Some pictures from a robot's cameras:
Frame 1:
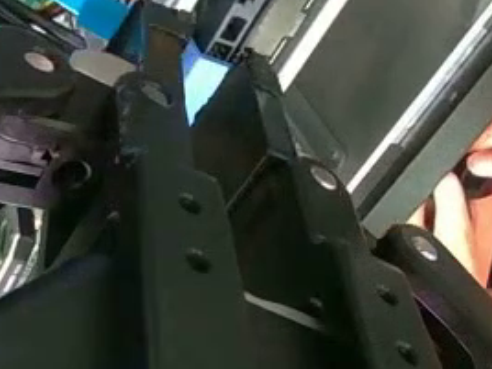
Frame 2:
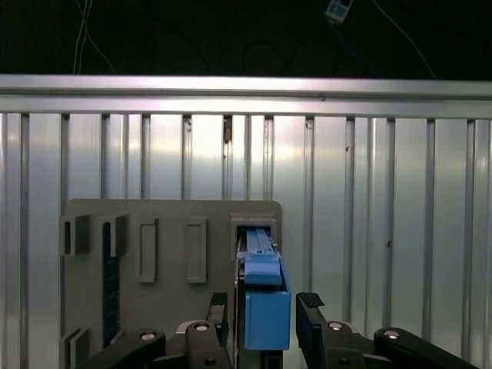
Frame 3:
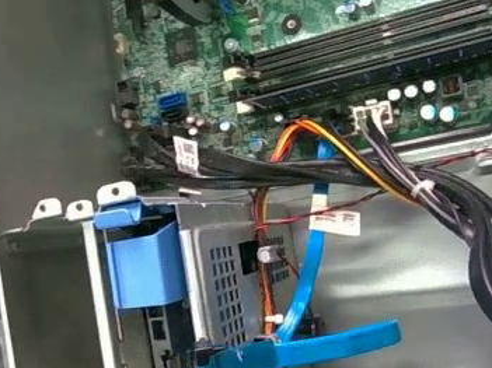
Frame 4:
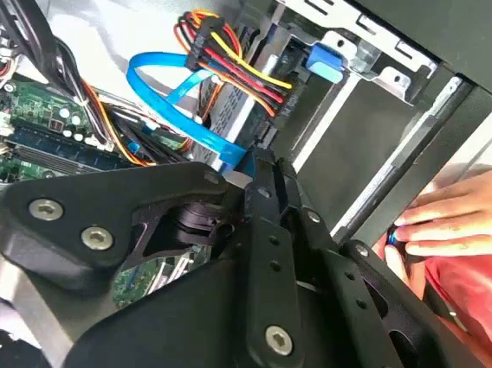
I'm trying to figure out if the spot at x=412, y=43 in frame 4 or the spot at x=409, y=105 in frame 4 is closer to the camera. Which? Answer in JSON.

{"answer": "spot at x=412, y=43 in frame 4"}

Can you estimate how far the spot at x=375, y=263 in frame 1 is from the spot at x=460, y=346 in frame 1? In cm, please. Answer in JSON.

{"answer_cm": 2.0}

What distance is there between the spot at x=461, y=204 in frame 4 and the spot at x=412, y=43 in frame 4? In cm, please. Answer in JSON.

{"answer_cm": 29.5}

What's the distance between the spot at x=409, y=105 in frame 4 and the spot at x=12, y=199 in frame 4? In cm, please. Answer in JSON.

{"answer_cm": 18.6}

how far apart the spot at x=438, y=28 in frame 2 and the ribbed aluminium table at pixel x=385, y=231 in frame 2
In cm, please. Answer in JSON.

{"answer_cm": 119.0}

